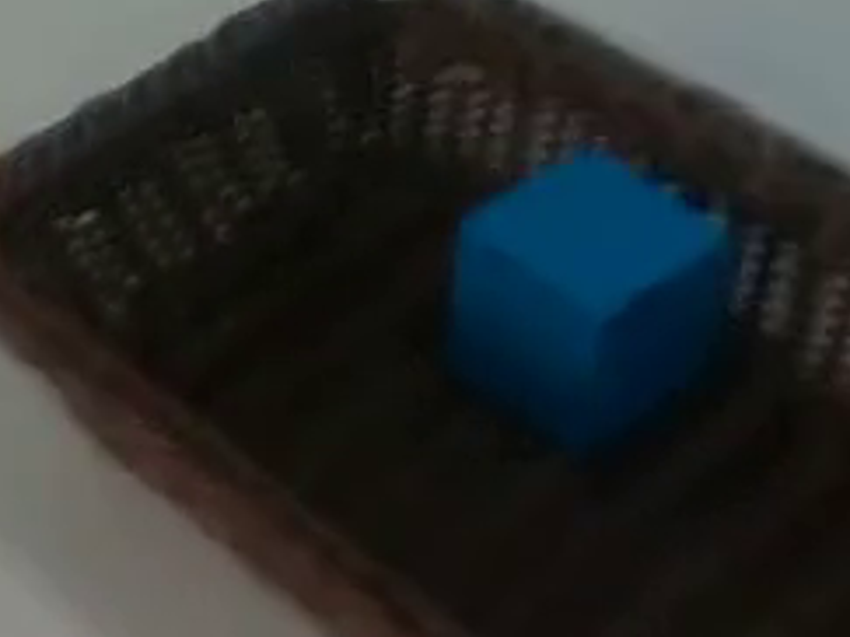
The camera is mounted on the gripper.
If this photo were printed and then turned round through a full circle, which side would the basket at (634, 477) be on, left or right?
Right.
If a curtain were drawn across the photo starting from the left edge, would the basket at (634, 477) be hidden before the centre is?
No.
